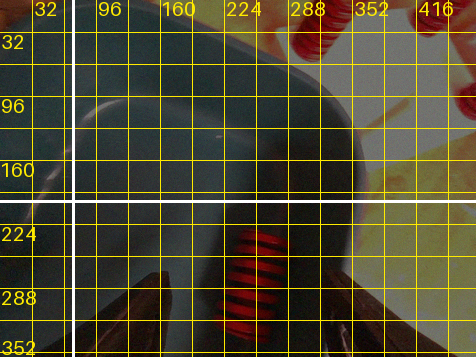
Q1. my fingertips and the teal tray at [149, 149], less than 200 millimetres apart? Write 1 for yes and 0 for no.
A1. 1

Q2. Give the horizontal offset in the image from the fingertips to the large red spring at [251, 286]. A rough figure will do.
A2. right: 3 millimetres

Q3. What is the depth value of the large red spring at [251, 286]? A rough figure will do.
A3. ~148 millimetres

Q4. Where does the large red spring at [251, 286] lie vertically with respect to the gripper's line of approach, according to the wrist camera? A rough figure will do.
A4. down: 41 millimetres

